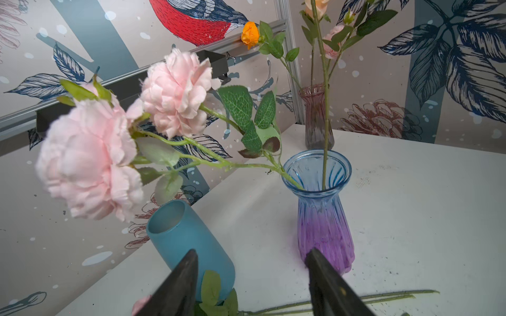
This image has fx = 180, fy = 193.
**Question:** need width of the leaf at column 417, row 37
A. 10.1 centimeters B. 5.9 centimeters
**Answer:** B

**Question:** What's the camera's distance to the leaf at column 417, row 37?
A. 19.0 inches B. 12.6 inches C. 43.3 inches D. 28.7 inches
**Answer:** A

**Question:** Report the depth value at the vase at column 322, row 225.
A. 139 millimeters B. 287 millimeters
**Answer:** B

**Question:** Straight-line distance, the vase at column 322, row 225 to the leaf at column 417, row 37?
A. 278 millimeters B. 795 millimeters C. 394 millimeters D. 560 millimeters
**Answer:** D

